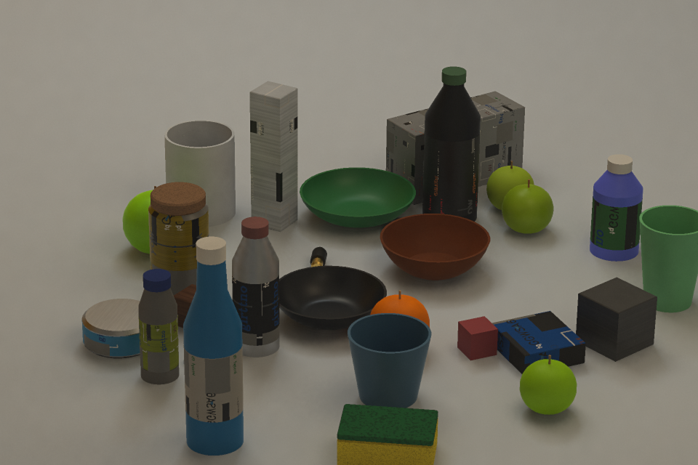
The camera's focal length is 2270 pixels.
Prompt: If I'm looking through this camera, how far away is the bottle seen at (616,211)? Tell me briefly.
Response: 2.73 m, roughly.

Prompt: Find the depth of the box seen at (539,341). Answer in a sentence.
Response: I'd estimate 2.52 m.

Prompt: What distance is pixel (477,104) from the camera at? Answer in a sentence.
Response: Pixel (477,104) sits about 2.94 m away.

Prompt: Can you tell how far pixel (360,42) is from the camera? Tell me briefly.
Response: Somewhere near 3.40 m.

Prompt: I need to know if pixel (353,231) is closer than 1 m to the camera.
Response: nope

Prompt: Of the sponge seen at (387,436) and pixel (97,218), which sits deeper in the scene? Answer in a sentence.
Response: That's pixel (97,218).

Prompt: Give the depth of pixel (646,124) relative to the camera. Answer in a sentence.
Response: Pixel (646,124) sits about 3.13 m away.

Prompt: How far do you reckon the sponge seen at (387,436) is from pixel (334,313)? Answer in a sentence.
Response: I'd say 0.34 m.

